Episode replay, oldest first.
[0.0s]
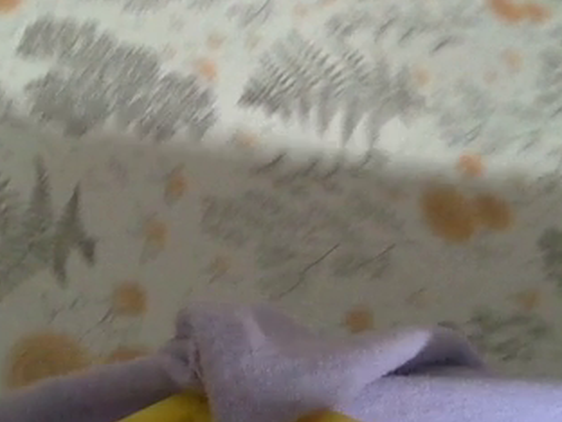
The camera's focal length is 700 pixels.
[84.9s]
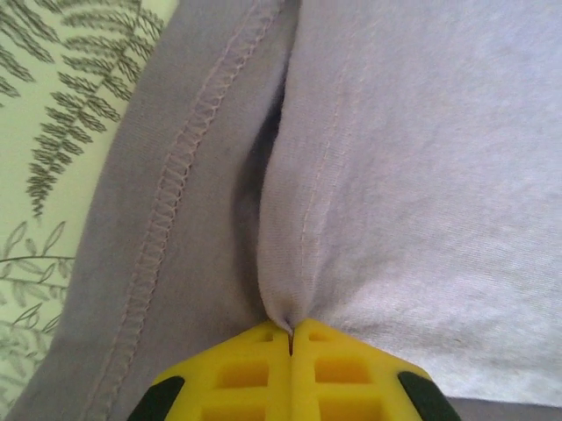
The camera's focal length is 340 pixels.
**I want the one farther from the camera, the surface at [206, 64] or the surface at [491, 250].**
surface at [491, 250]

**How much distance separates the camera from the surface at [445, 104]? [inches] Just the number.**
3.9

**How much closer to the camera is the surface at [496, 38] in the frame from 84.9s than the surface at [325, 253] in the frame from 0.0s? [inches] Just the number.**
13.3

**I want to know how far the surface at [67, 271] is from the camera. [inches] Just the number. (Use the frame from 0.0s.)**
14.2

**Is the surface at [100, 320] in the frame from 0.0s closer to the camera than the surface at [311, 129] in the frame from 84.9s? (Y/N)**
N.

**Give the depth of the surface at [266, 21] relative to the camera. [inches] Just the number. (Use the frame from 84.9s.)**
3.3

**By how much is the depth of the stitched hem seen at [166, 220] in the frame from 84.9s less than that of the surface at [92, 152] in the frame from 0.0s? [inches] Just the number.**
12.3

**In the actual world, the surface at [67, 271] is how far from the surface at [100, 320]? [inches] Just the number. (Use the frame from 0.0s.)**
1.2

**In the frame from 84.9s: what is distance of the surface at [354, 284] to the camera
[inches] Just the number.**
4.0

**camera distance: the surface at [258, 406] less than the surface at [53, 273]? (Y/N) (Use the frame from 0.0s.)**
Y.

